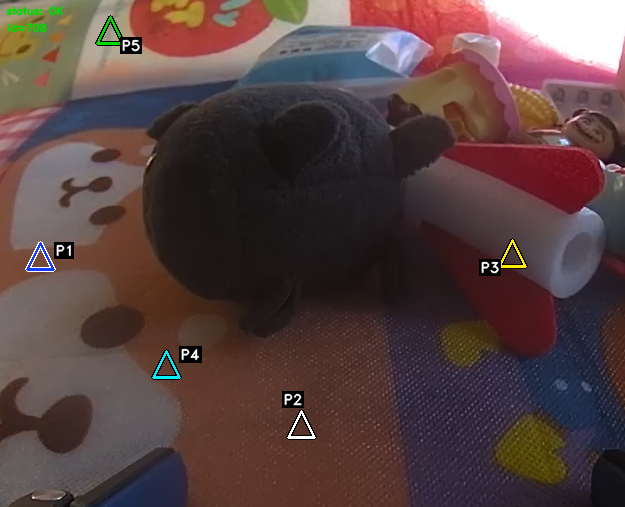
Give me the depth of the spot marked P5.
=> about 44.8 centimetres
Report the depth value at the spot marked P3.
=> about 18.3 centimetres
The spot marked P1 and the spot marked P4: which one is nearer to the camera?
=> the spot marked P4
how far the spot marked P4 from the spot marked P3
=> about 11.2 centimetres
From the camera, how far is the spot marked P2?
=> about 17.0 centimetres
